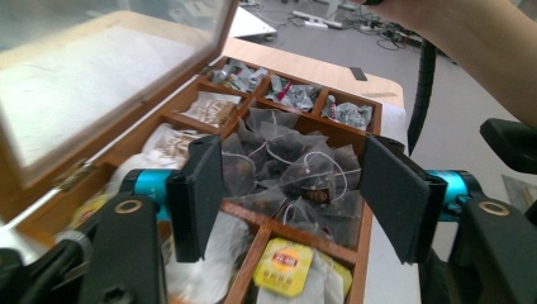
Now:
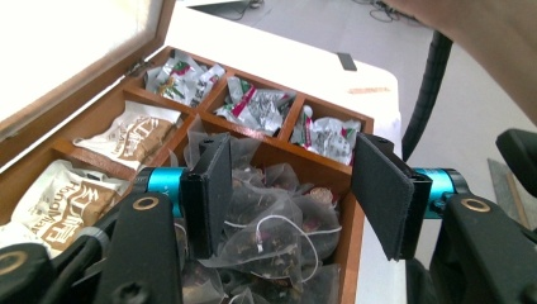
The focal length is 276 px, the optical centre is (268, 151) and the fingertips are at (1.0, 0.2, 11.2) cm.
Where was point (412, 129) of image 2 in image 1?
[413, 125]
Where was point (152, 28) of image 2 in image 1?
[214, 44]
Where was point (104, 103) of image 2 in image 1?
[187, 90]
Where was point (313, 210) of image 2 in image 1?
[341, 158]
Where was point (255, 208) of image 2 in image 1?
[301, 150]
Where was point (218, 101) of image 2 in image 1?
[264, 92]
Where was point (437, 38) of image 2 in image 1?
[423, 52]
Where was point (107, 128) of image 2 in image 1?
[188, 108]
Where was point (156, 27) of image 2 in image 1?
[217, 43]
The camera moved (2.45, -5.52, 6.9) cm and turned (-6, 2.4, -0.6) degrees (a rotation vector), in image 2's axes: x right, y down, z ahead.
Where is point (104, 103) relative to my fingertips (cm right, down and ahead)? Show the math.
Match in image 1: (187, 90)
Lens distortion: small
Without the rotation = (187, 90) rotated by (6, -2.4, 0.6) degrees = (172, 57)
Shift in x = 172 - 104 = 68 px
Pixels from centre = 172 - 268 = -96 px
Depth = (focal length * move right - pixels from centre * move ahead) / shift = (276 * 2.45 - (-96) * 6.9) / 68 = (676.2 - (-662.4)) / 68 = 1338.6 / 68 = 19.7 cm
Right of the camera = (x - centre x) * depth / focal length = (104 - 268) * 19.7 / 276 = -11.7 cm
Down from the camera = (y - centre y) * depth / focal length = (103 - 151) * 19.7 / 276 = -3.4 cm
Offset = (right, down, depth) - fingertips = (-11.7, -3.4, 19.7) - (1.0, 0.2, 11.2) = (-12.7, -3.6, 8.5) cm
Between the fingers? no
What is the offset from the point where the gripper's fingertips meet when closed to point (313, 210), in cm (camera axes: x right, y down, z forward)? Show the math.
Match in image 1: (341, 158)
Lens distortion: small
Without the rotation = (341, 158) rotated by (6, -2.4, 0.6) degrees = (329, 130)
Shift in y = 130 - 210 = -80 px
Pixels from centre = 130 - 151 = -21 px
Depth = (focal length * move down - pixels from centre * move ahead) / shift = (276 * (-5.52) - (-21) * 6.9) / (-80) = (-1523.52 - (-144.9)) / (-80) = -1378.62 / (-80) = 17.2 cm
Right of the camera = (x - centre x) * depth / focal length = (313 - 268) * 17.2 / 276 = 2.8 cm
Down from the camera = (y - centre y) * depth / focal length = (210 - 151) * 17.2 / 276 = 3.7 cm
Offset = (right, down, depth) - fingertips = (2.8, 3.7, 17.2) - (1.0, 0.2, 11.2) = (1.8, 3.5, 6.0) cm
Between the fingers? no
